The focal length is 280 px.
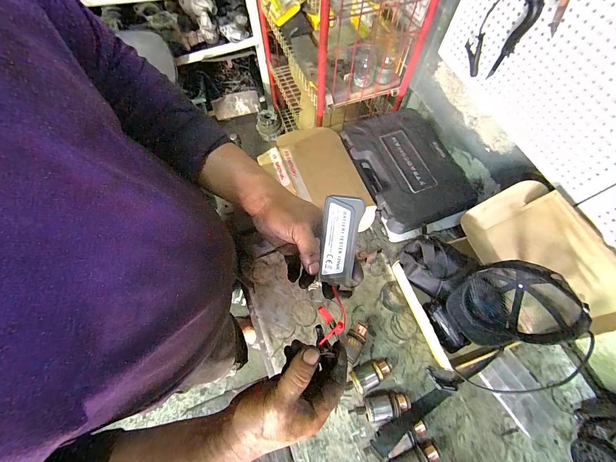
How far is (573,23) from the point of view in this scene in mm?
459

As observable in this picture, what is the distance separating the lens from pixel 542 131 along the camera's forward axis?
564mm

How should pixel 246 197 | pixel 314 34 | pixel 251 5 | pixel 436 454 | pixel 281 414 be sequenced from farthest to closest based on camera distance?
pixel 251 5, pixel 314 34, pixel 436 454, pixel 246 197, pixel 281 414

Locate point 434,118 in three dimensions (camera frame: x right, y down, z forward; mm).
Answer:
(415, -368, 906)

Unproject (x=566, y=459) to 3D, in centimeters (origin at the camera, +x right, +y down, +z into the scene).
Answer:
(56.2, 49.7, 60.3)

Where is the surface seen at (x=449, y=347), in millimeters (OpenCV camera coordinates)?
(328, 272, 645)

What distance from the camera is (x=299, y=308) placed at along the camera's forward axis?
729mm

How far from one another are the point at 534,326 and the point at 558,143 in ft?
1.317

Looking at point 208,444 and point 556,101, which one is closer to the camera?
point 208,444

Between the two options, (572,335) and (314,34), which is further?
(314,34)

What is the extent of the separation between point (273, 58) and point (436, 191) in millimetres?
1099

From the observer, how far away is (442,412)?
25.20 inches

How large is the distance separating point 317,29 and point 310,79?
287mm

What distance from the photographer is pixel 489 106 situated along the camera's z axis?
67.7 cm

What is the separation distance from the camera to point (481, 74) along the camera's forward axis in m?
0.644

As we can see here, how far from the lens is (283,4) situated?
0.994 metres

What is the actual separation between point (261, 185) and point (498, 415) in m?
0.751

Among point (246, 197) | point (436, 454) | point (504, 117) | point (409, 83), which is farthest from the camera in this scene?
point (409, 83)

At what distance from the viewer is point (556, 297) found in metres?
0.606

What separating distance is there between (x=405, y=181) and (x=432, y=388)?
0.527 meters

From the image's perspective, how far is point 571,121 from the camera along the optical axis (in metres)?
0.511

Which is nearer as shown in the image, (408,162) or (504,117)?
(504,117)
